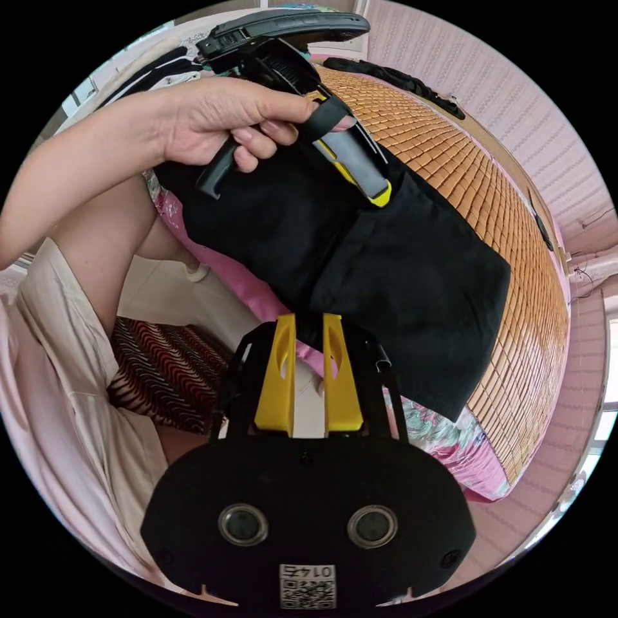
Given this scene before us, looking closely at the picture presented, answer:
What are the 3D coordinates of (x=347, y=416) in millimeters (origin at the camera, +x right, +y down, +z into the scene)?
(15, 37, 60)

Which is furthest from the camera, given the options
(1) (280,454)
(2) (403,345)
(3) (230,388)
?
(2) (403,345)

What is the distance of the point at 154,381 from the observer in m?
0.222

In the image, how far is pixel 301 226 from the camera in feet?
0.534

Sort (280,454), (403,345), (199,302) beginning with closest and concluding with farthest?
(280,454), (403,345), (199,302)

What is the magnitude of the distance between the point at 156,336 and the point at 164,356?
0.071m

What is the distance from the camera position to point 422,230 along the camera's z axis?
172mm

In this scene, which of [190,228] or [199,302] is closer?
[190,228]

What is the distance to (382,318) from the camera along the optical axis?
16.1cm

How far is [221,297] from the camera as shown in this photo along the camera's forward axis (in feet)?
2.269

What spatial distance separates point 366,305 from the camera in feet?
0.531

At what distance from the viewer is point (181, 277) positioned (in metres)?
0.699

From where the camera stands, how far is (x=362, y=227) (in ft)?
0.539

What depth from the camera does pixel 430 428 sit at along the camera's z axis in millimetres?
177

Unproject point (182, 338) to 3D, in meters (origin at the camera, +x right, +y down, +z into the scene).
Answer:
(-0.348, 0.065, 0.429)

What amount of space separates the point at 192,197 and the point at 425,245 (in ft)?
0.903

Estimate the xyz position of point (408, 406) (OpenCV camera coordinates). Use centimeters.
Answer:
(12.0, 10.8, 17.9)

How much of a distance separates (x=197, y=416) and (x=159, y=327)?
266 millimetres

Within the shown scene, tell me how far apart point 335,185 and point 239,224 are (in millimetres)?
112

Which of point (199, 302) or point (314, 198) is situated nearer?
point (314, 198)

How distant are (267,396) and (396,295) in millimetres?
149

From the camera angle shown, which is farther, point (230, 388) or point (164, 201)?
point (164, 201)

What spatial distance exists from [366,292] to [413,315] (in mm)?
54
